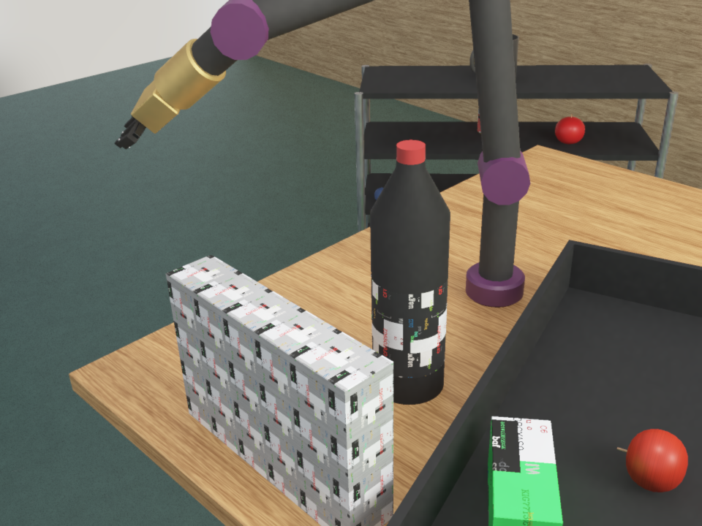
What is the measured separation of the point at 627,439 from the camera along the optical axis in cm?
85.6

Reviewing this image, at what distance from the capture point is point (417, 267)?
0.829 m

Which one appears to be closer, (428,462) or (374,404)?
(374,404)

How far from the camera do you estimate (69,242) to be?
292.5 centimetres

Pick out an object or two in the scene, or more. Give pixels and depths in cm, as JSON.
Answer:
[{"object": "box", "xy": [287, 393], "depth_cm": 71.8}]

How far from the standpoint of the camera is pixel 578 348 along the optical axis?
1.005 m

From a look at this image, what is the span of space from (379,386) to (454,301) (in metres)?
0.466

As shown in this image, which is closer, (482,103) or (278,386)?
(278,386)

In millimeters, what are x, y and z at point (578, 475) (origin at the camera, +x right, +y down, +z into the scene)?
(239, 223, 811)

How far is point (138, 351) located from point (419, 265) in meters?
0.426

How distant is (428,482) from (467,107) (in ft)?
11.228

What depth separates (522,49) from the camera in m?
3.562

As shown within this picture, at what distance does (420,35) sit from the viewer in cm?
403.2

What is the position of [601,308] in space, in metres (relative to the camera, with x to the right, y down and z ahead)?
(0.352, 0.064, 1.086)

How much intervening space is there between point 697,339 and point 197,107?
12.067ft

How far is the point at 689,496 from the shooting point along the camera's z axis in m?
0.781

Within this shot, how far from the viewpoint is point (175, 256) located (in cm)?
280.1

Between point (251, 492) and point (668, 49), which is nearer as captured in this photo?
point (251, 492)
